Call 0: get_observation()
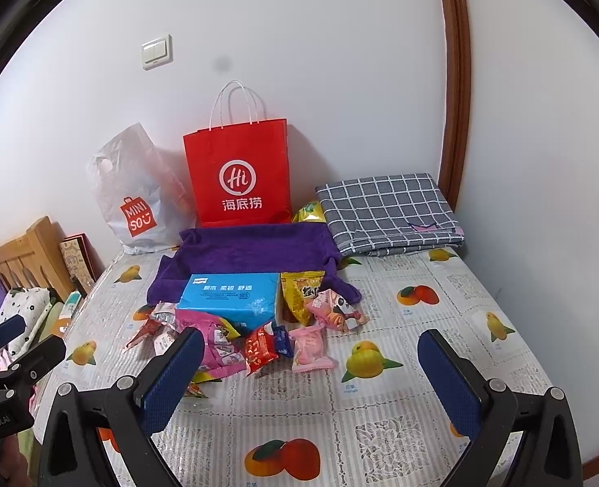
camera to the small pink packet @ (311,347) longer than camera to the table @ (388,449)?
yes
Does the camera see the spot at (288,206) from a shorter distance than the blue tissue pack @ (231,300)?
no
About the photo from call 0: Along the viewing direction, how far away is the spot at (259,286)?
approx. 14.4in
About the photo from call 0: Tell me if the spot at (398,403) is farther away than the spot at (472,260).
no
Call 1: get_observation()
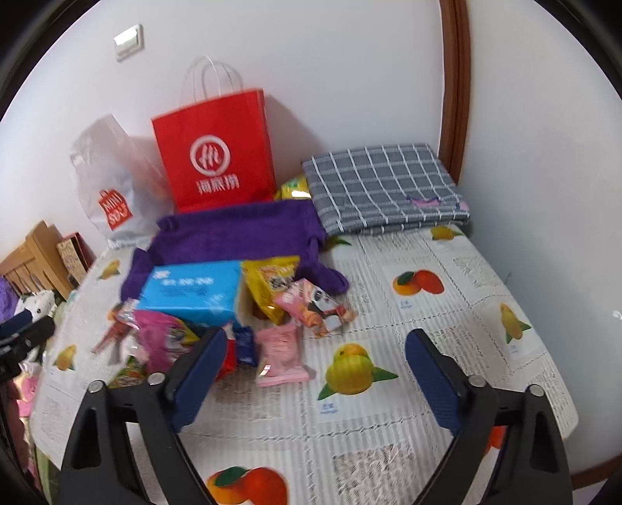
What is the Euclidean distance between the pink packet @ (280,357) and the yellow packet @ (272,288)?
approx. 3.2in
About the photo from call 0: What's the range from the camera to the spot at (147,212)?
approx. 20.7in
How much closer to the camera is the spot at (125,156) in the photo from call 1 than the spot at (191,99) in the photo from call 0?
7.0in
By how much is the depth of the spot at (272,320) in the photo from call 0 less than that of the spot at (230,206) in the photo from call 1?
5.8in
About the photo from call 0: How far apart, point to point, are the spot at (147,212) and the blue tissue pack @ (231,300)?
approx. 14.3in
